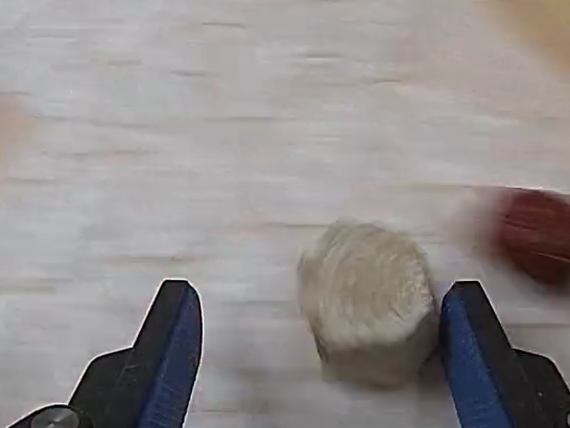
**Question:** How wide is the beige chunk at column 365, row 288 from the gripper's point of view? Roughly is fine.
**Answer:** I'd estimate 3 cm.

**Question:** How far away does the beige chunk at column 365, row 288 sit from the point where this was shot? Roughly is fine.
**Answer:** I'd estimate 12 cm.

